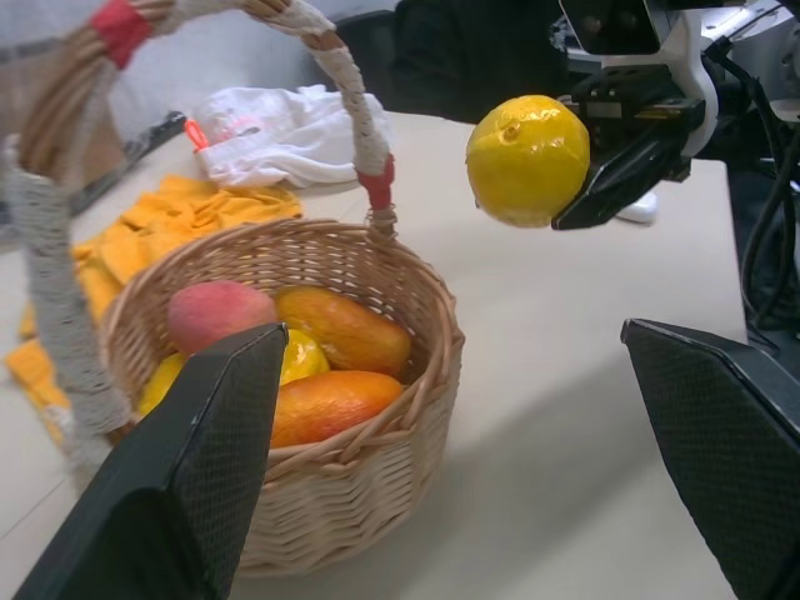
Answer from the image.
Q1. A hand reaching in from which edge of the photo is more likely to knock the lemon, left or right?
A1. Right

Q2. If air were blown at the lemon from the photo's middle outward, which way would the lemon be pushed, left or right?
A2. Right

